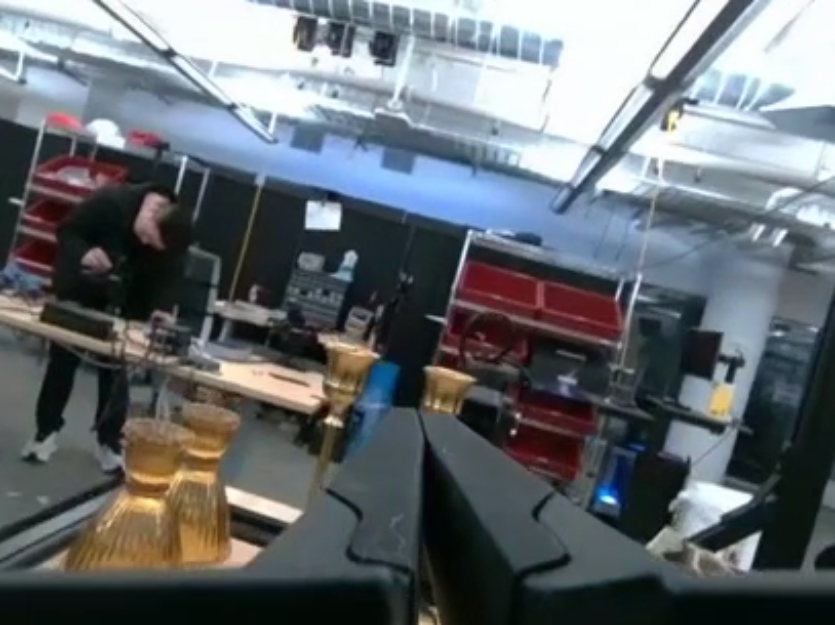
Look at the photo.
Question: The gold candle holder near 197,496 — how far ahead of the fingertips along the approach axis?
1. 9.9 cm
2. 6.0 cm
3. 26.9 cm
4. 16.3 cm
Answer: 3.

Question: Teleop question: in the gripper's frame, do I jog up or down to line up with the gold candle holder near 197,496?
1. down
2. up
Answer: 1.

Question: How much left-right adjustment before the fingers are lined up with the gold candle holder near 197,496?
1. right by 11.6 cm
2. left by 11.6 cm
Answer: 2.

